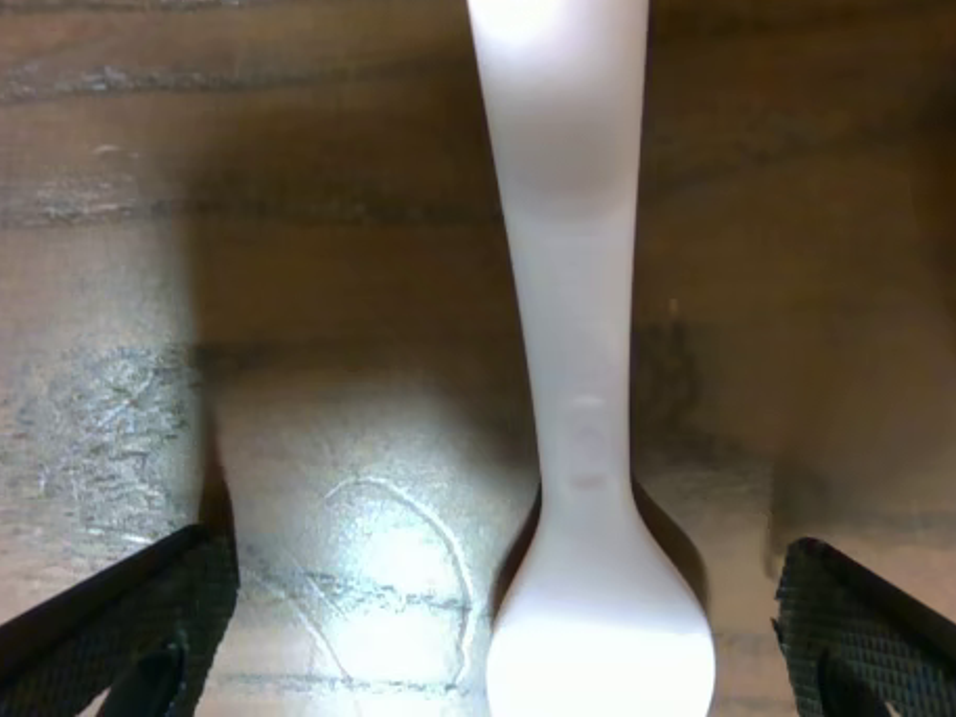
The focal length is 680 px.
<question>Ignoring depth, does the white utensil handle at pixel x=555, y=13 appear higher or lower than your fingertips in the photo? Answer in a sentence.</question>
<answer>The white utensil handle at pixel x=555, y=13 is higher in the photo.</answer>
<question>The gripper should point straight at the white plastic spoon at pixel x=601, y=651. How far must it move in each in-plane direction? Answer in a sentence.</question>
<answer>Lining the jaws up with the white plastic spoon at pixel x=601, y=651 requires a translation of 1.5 centimetres right and 1.4 centimetres down.</answer>
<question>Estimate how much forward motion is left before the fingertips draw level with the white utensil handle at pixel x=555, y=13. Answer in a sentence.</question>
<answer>Only counting the approach direction, the white utensil handle is forward of the fingertip plane by 1.3 centimetres.</answer>
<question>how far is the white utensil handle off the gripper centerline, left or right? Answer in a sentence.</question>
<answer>The side offset from the fingertips to the white utensil handle works out to 0.6 centimetres right.</answer>
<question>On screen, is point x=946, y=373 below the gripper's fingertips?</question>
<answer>No.</answer>
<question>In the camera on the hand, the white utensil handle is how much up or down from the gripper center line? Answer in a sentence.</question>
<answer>The gripper's vertical error to the white utensil handle, expressed in its own frame, is 7.3 centimetres up.</answer>
